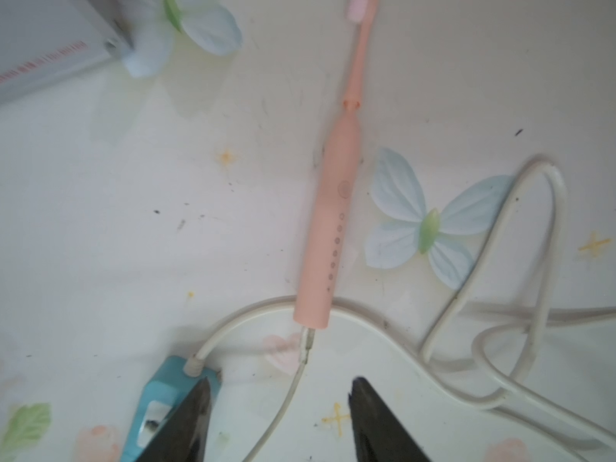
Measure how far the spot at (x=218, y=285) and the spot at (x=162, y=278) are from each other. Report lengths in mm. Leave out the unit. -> 43
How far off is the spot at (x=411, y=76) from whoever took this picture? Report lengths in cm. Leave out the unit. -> 19.6
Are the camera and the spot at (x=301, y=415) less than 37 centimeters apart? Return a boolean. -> True
